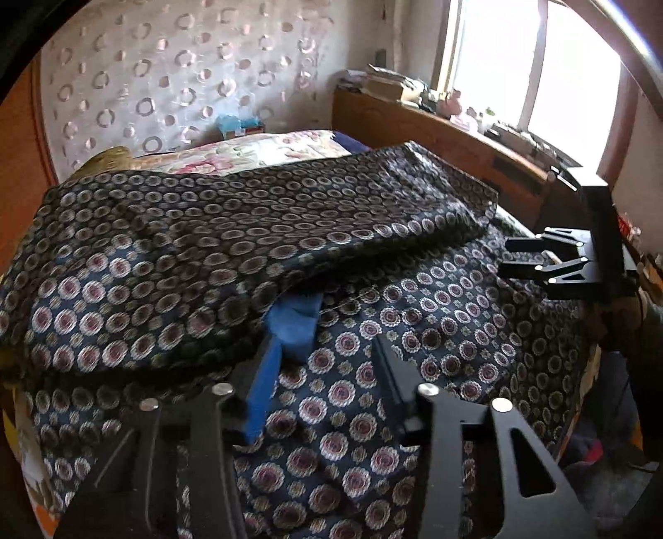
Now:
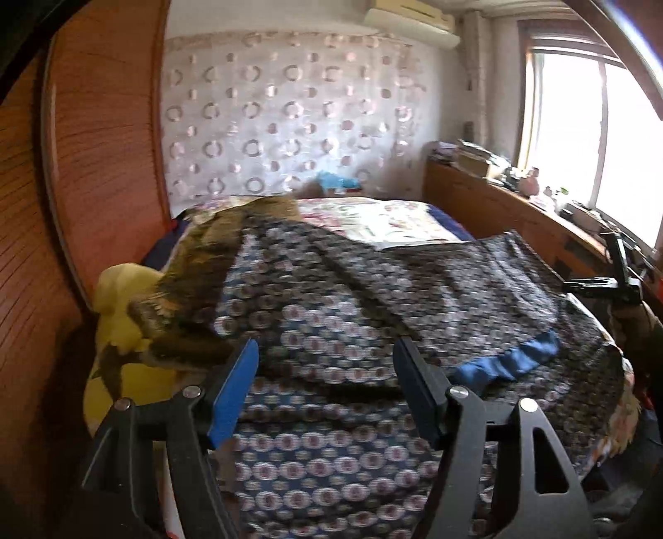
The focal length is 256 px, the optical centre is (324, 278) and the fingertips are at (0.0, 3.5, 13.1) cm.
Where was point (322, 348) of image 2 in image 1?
[73, 324]
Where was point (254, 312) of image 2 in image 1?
[23, 301]
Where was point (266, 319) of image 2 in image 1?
[27, 305]
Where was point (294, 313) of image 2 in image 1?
[48, 288]
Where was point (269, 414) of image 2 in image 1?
[57, 437]
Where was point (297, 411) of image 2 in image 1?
[78, 432]
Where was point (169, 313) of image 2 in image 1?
out of view
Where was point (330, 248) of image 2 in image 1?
[130, 194]
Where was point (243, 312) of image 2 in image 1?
[17, 304]
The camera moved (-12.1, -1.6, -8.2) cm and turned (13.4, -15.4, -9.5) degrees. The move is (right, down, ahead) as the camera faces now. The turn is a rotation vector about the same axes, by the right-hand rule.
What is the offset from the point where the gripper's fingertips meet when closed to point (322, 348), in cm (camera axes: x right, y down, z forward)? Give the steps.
Match in image 1: (73, 324)
Lens distortion: too large to triangulate
Depth by eye ~ 20.5 cm
Right of the camera = (x - centre x) * depth / focal length = (322 - 324) * 20.5 / 256 = -0.2 cm
Down from the camera = (y - centre y) * depth / focal length = (348 - 278) * 20.5 / 256 = 5.6 cm
Offset = (right, down, depth) - fingertips = (-0.2, 5.6, 20.5) - (0.0, 3.5, 13.1) = (-0.2, 2.1, 7.4) cm
If I closed now, would that point be between the fingertips? no
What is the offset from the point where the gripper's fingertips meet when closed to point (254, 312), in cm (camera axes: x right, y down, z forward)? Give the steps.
Match in image 1: (23, 301)
Lens distortion: too large to triangulate
Depth by eye ~ 20.9 cm
Right of the camera ~ -5.9 cm
Down from the camera ~ 2.9 cm
Offset = (right, down, depth) - fingertips = (-5.9, 2.9, 20.9) - (0.0, 3.5, 13.1) = (-5.9, -0.6, 7.8) cm
If I closed now, would that point be between the fingertips? no
